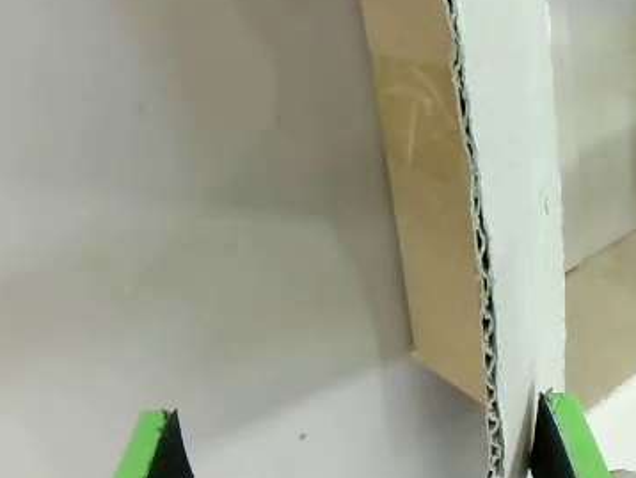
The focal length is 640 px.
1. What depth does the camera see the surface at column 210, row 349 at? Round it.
28 centimeters
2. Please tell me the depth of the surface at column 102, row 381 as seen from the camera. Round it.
26 centimeters
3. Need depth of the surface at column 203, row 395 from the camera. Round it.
28 centimeters
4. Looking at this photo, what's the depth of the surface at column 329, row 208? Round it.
29 centimeters
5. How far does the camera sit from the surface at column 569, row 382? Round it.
28 centimeters
